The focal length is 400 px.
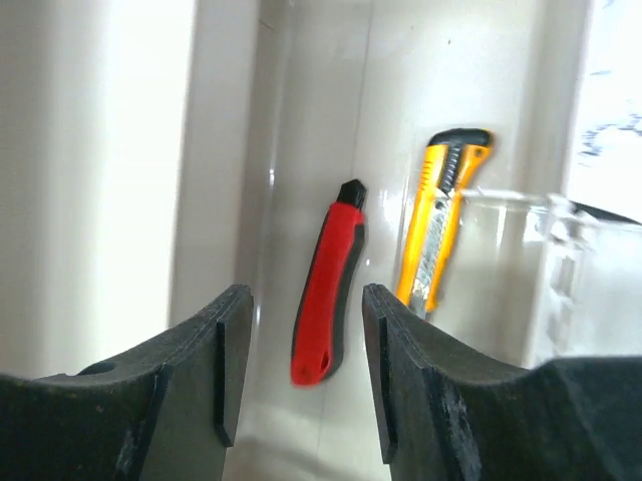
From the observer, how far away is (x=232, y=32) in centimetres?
17.3

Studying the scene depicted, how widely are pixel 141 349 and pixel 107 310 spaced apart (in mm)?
148

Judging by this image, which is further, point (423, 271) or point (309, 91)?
point (309, 91)

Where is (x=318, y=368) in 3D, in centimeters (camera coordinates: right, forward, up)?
(-0.4, 29.1, -9.3)

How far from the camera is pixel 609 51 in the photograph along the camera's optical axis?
22.9 centimetres

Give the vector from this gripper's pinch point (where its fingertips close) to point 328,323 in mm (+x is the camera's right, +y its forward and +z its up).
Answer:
(10, 138, -39)

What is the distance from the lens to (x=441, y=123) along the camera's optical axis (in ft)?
0.87

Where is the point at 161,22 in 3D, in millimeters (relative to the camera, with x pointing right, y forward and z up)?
(-74, 176, 100)

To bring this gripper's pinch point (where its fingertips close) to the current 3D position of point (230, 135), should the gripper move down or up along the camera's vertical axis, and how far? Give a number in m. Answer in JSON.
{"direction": "up", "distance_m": 0.068}

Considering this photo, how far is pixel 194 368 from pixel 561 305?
141 millimetres

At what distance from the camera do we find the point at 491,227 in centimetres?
25.5

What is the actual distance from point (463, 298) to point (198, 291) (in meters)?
0.18

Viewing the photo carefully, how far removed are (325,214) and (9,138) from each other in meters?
0.20

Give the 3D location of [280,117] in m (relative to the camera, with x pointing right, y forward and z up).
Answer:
(-0.035, 0.314, 0.100)

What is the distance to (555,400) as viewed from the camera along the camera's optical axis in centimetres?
3.3

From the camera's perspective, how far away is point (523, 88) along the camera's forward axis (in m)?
0.24

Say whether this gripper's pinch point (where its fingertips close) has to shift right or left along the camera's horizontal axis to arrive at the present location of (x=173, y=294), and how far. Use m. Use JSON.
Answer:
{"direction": "left", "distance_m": 0.055}

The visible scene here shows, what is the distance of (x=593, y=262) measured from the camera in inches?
9.35

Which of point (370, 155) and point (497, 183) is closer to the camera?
point (497, 183)

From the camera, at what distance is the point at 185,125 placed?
6.04 inches

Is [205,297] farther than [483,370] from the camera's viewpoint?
Yes

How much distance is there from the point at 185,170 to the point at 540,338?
156 millimetres

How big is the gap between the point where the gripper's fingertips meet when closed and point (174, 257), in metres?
0.06

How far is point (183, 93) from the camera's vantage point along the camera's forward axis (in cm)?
15.4

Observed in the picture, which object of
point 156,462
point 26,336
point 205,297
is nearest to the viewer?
point 156,462

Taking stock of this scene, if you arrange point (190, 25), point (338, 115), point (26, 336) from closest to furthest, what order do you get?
point (190, 25) → point (26, 336) → point (338, 115)
